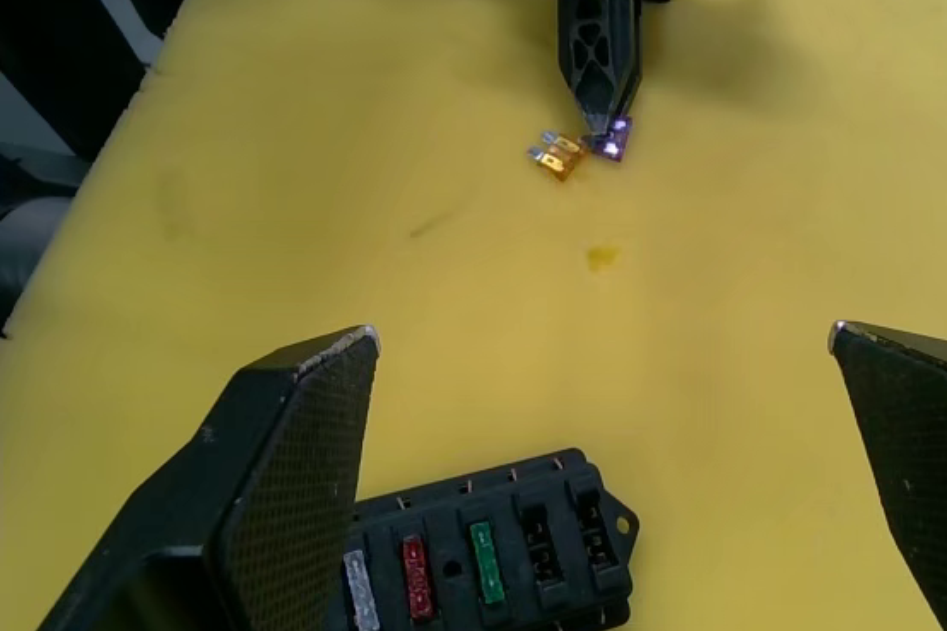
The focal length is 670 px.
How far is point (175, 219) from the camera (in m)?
0.223
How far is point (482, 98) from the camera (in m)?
0.259
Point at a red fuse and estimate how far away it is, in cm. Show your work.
Position in the image: (419, 595)
Endpoints: (410, 535), (423, 622)
Size in the image = √((423 − 410)² + (622 − 535)²) = 88 px
Real size ≈ 2.0 cm
Distance = focal length × real size ÷ size in the image = 670 × 2.0 ÷ 88 = 15.2 cm
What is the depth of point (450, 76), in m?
0.261
